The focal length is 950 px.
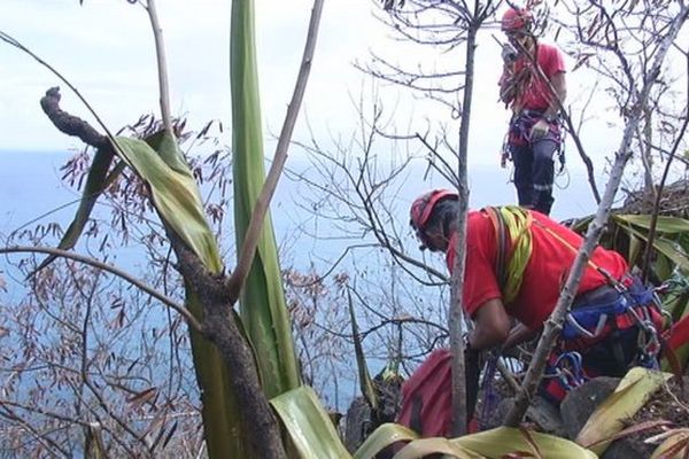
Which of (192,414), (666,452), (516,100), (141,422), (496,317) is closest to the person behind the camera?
(666,452)

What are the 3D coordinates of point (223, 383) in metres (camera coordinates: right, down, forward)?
(-0.22, 0.28, 1.70)

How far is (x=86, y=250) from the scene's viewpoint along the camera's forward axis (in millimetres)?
5941

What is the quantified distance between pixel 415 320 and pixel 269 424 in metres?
2.08

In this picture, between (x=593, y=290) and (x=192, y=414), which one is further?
(x=192, y=414)

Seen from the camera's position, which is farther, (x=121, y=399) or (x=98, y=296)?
(x=98, y=296)

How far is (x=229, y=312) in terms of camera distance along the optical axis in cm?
161

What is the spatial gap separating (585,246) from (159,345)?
624cm

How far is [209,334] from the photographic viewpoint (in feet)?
5.24

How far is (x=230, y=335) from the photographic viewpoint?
159cm

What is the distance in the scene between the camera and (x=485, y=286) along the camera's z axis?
288 centimetres

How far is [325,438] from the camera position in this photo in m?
1.66

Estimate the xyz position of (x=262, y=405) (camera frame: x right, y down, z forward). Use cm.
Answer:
(-14, 30, 161)

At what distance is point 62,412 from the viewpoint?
6.35m

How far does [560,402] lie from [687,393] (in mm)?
504

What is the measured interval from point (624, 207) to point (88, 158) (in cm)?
283

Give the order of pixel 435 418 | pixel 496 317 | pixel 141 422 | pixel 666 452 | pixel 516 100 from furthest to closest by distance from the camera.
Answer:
pixel 141 422 → pixel 516 100 → pixel 496 317 → pixel 435 418 → pixel 666 452

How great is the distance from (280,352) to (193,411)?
2.93m

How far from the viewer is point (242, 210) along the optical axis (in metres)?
1.79

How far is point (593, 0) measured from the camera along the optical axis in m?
2.59

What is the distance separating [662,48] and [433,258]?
348cm

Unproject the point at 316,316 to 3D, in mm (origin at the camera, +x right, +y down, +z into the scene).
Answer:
(-209, 643, 7051)

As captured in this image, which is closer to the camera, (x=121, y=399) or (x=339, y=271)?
(x=121, y=399)
